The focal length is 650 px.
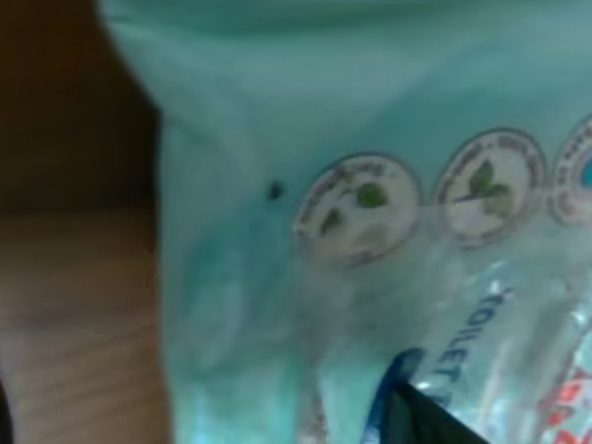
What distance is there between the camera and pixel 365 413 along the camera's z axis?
12.2 centimetres

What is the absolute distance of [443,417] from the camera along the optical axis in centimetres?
8.6

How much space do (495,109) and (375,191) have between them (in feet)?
0.075

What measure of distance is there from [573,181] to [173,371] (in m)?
0.077

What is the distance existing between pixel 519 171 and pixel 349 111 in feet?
0.126

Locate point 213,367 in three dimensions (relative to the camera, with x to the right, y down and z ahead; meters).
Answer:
(-0.013, 0.023, 0.101)

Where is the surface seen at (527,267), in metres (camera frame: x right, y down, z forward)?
(0.041, 0.008, 0.129)

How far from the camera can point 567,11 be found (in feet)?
0.344

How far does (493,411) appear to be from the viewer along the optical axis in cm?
14.7

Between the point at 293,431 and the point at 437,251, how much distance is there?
40 mm

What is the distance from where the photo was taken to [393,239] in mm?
107

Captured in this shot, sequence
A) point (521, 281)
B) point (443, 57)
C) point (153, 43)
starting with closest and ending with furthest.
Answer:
1. point (153, 43)
2. point (443, 57)
3. point (521, 281)

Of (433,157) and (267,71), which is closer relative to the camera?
(267,71)

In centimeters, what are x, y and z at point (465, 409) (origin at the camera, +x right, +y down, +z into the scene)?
(3.3, 3.8, 14.0)

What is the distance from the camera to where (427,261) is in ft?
0.372

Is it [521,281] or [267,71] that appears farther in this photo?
[521,281]

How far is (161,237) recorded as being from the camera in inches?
3.50

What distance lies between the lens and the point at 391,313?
11.4 centimetres

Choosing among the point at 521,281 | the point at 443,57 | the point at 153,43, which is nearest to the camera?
the point at 153,43

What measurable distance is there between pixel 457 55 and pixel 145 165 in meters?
0.047

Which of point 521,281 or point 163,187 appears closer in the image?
point 163,187

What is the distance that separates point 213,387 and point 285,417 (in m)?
0.016

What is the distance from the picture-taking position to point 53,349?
0.090 m
